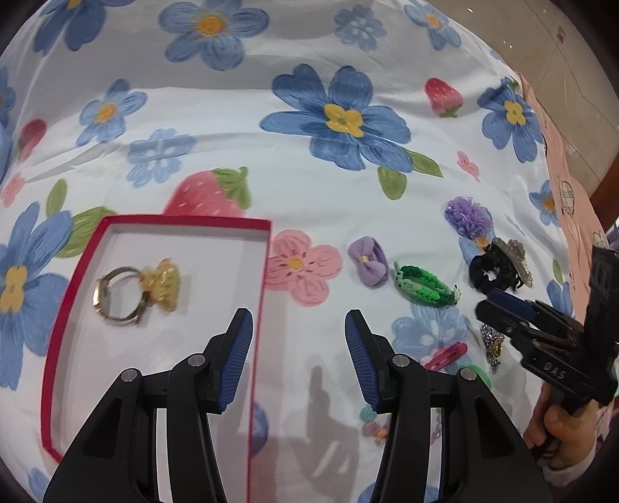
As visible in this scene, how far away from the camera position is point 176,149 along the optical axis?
0.286 metres

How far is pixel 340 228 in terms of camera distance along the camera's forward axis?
0.846 feet

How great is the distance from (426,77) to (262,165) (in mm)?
443

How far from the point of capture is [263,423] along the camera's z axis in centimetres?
14.6

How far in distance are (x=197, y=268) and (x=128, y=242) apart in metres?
0.100

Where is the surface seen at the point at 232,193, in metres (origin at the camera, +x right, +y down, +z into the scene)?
(-0.076, -0.071, 0.260)

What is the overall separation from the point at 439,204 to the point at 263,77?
1.176ft

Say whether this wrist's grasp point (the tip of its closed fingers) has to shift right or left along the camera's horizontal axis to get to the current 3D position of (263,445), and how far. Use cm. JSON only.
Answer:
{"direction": "left", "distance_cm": 2.6}

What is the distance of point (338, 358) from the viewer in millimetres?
184

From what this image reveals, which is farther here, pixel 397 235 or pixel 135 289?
pixel 397 235

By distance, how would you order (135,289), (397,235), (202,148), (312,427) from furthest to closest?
(202,148) → (397,235) → (135,289) → (312,427)

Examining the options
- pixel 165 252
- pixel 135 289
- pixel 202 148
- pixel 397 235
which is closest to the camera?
pixel 135 289

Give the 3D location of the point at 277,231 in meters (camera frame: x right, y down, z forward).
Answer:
(-0.022, -0.024, 0.247)

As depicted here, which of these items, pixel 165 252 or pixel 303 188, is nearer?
pixel 165 252

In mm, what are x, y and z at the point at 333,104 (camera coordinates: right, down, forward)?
(63, -272, 368)

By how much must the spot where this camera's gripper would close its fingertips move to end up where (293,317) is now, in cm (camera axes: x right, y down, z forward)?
(-0.4, 1.9, 7.0)

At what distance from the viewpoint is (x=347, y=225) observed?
261 mm

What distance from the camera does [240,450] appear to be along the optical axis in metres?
0.131

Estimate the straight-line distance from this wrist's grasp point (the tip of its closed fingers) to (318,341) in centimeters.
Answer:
7.4

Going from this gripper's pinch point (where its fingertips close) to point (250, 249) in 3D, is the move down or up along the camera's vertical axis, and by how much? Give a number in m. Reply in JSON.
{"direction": "up", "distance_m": 0.040}

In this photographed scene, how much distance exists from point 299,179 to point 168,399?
10.63 inches

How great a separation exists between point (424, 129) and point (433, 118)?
0.176 feet

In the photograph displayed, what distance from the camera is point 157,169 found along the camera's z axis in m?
0.278

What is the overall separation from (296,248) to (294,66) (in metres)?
0.333

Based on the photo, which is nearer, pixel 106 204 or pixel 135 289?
pixel 135 289

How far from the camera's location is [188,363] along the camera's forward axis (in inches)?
2.90

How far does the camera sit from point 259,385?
16.4 cm
